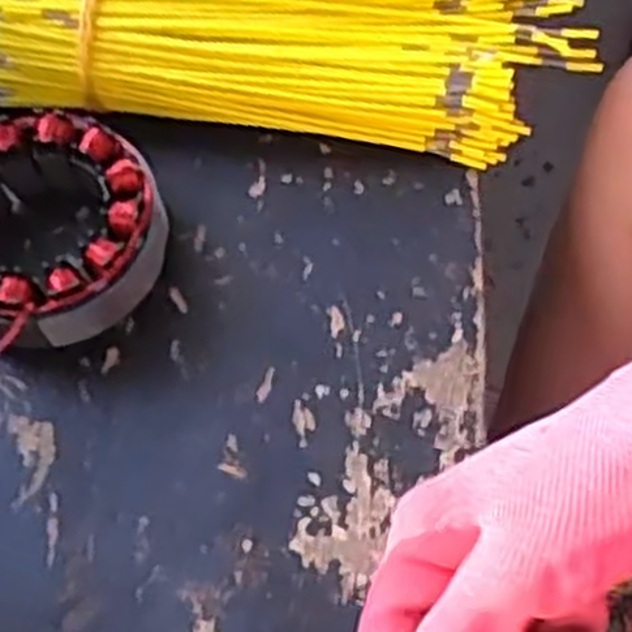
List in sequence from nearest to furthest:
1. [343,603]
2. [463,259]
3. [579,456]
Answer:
[579,456]
[343,603]
[463,259]

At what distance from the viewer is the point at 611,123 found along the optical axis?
0.465m

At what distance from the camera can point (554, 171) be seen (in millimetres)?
1106

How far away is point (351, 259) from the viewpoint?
410 millimetres

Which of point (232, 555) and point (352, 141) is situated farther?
point (352, 141)

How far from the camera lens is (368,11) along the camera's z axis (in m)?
0.434

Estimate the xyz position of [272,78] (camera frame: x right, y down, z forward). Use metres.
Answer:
(-0.017, -0.096, 0.425)

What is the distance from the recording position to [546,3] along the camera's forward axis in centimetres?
43.8

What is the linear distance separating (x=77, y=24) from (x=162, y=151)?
59 mm

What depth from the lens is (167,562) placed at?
1.176 ft

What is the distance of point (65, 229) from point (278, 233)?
87 millimetres

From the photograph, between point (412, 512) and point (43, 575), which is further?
point (43, 575)

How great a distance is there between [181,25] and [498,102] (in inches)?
5.21

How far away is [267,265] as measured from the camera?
412 millimetres

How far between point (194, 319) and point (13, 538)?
10.3 centimetres

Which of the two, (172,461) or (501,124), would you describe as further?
(501,124)

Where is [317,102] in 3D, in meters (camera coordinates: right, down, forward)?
(0.001, -0.087, 0.424)

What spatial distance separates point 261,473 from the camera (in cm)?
37.1

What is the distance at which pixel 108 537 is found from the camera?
36.6 cm

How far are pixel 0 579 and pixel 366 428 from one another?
136mm

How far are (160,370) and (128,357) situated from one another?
1.4cm

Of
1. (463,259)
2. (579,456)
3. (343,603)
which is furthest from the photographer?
(463,259)

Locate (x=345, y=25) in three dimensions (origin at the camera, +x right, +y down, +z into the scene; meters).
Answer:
(0.013, -0.120, 0.432)
